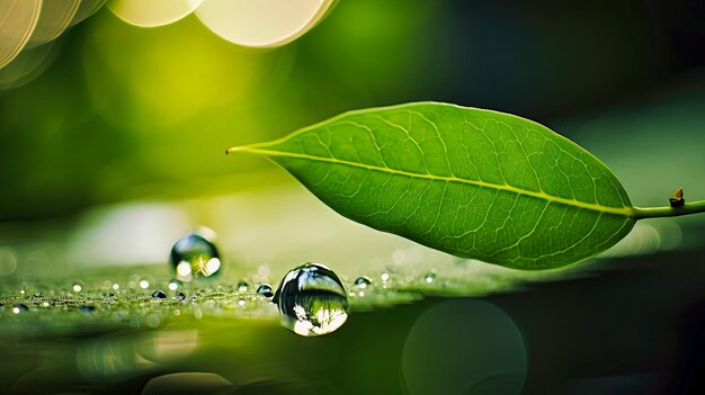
what depth is the point at (264, 312) at
No need to be exact. Answer: 101 millimeters
Give me the depth of the point at (455, 304). No need to be exact. Answer: 109 millimeters
How far from the camera would you say the tiny water bead @ (312, 301) is? No need to be exact. Answer: 97 millimeters
From where this photo was taken, how far away is the green leaf @ (462, 183)? No need to be exact. Answer: 91 millimeters
How far is the point at (527, 214) from where the picture was taken? No need to be exact. Answer: 91 millimeters
What's the depth to the leaf midrib @ (446, 179)? No need to be exact. Answer: 91 millimeters
